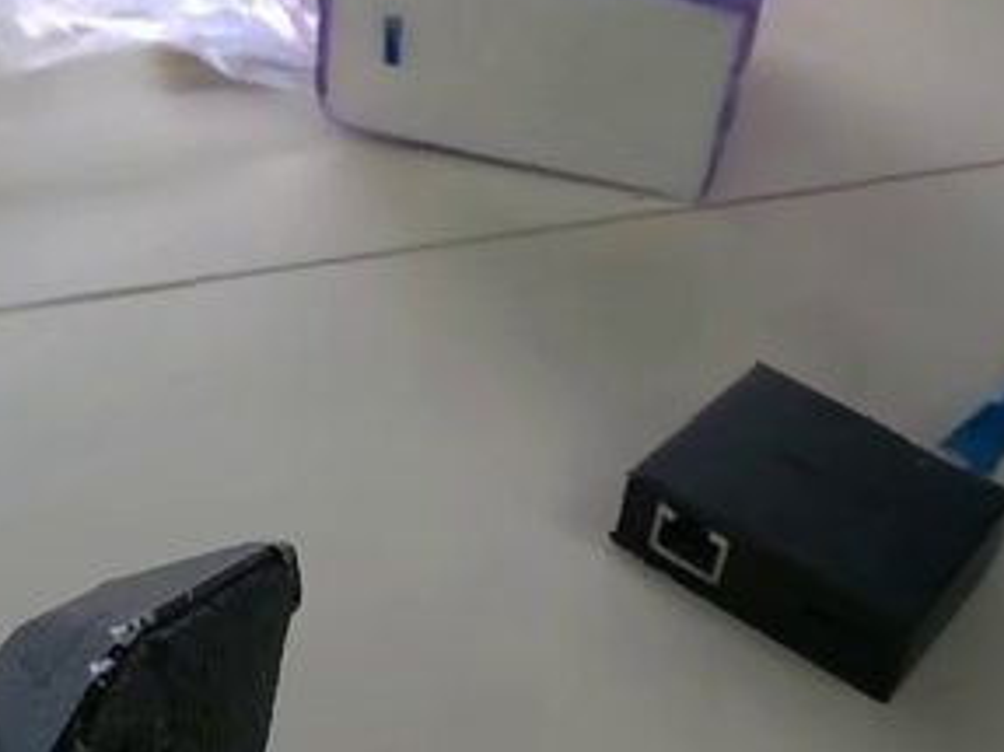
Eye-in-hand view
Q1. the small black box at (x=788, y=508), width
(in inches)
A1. 2.1

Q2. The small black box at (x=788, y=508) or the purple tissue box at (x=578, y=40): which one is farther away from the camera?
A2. purple tissue box

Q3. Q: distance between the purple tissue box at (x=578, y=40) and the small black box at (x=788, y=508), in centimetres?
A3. 13.3

